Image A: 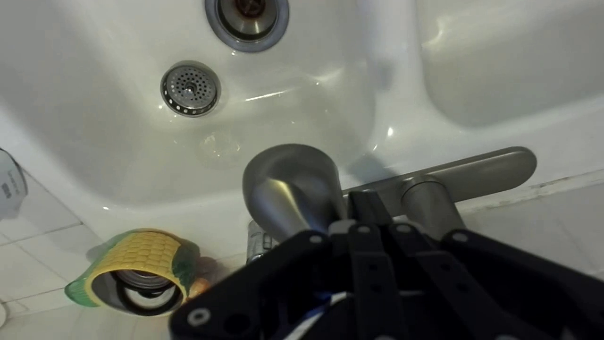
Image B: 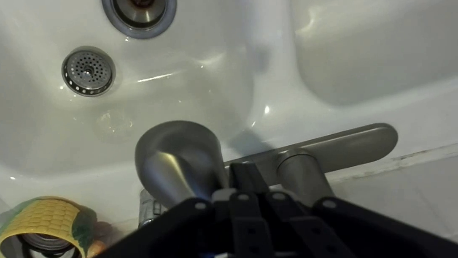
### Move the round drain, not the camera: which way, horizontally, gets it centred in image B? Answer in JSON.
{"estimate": "right"}

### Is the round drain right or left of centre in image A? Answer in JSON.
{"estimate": "left"}

